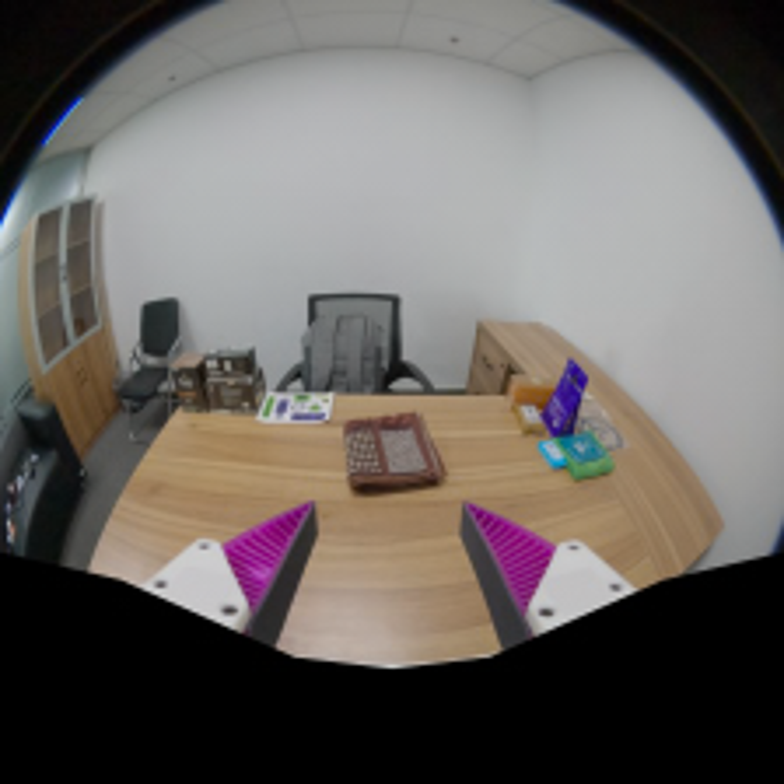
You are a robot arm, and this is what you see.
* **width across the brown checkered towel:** 17.1 cm
